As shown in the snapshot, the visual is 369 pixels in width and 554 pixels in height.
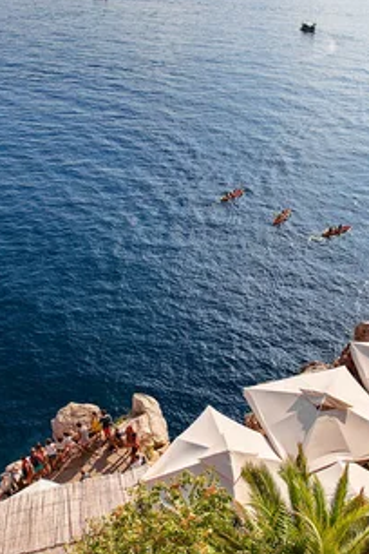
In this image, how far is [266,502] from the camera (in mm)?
11742

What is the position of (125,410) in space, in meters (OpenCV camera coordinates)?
(-3.04, 6.91, 31.63)

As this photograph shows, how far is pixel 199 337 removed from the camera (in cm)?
3704

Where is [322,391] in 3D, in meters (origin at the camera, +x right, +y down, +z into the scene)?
(4.52, 3.75, 19.81)

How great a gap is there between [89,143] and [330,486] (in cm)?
5353

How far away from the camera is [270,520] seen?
10.9 metres

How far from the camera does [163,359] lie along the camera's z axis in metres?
35.2

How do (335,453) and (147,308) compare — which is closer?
(335,453)

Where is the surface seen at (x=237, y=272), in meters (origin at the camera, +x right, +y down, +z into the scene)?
(3.74, -0.29, 42.98)

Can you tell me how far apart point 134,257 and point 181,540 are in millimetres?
36606

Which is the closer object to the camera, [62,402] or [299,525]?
[299,525]

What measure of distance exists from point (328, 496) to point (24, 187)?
45318mm

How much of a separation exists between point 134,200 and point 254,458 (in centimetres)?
3826

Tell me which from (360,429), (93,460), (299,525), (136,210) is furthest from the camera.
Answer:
(136,210)

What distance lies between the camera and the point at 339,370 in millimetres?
21414

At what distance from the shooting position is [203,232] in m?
47.7

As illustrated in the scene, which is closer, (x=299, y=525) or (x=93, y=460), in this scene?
(x=299, y=525)

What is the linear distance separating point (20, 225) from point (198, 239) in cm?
1398

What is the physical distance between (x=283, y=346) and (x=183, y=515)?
2754 cm

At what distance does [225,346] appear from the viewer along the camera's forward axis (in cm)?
3619

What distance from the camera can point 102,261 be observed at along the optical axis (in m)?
44.2

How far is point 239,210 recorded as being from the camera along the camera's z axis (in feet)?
166

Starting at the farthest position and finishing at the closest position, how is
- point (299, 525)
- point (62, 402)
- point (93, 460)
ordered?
1. point (62, 402)
2. point (93, 460)
3. point (299, 525)
